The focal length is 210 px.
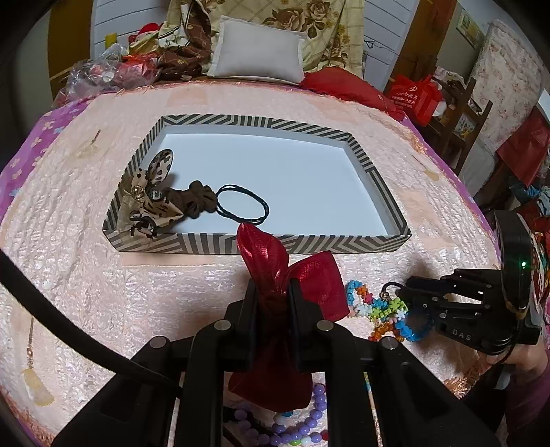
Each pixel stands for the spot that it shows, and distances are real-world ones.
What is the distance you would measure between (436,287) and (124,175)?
1.209 feet

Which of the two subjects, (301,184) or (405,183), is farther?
(405,183)

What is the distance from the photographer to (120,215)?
0.425 feet

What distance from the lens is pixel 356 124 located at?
0.470 meters

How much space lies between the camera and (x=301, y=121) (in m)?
0.412

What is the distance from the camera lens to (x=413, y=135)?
1.644 ft

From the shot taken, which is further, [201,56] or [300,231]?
[201,56]

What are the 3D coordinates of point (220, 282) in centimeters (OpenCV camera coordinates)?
(-4.9, 4.6, 18.1)

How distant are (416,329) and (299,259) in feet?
0.541

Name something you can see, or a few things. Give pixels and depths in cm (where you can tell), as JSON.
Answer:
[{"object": "leopard-print bow", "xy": [151, 196], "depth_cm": 14.0}, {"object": "red mesh bow", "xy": [296, 275]}, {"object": "striped tray", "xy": [309, 195], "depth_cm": 26.7}, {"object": "red bag", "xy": [416, 96], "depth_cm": 84.0}]

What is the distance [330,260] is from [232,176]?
0.177m

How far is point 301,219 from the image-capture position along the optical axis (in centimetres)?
24.0

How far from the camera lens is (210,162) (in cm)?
26.8

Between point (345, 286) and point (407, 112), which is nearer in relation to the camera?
point (345, 286)

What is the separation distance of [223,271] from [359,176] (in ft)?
0.844

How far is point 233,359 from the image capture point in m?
0.065

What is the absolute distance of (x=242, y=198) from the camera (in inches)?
9.46

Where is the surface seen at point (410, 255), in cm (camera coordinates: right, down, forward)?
(18.6, 3.4, 24.6)
